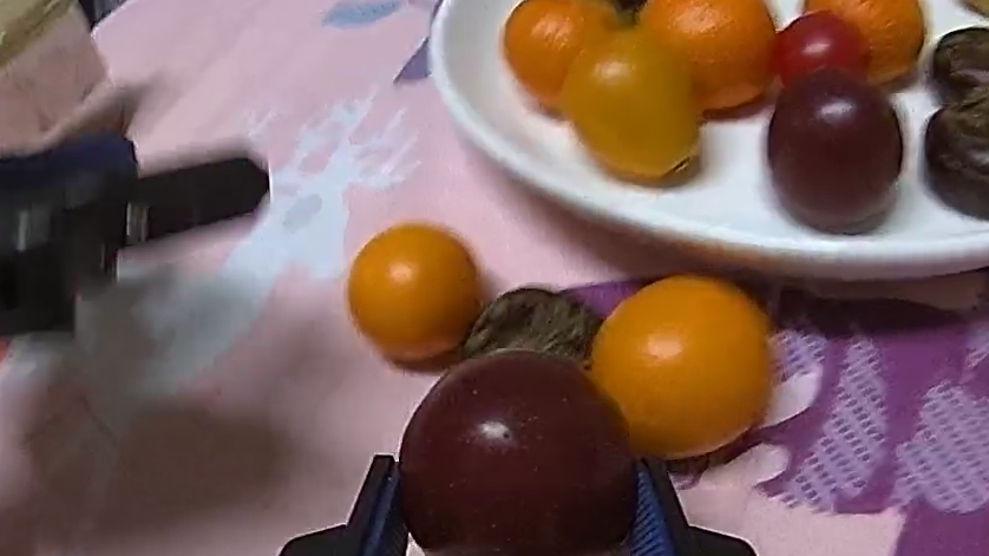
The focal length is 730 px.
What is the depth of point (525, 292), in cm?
17.7
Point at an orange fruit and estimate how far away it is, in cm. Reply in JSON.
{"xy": [682, 354], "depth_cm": 13.5}
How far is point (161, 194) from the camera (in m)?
0.138
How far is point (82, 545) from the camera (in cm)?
17.5
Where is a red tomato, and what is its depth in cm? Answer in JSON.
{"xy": [820, 40], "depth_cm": 18.1}
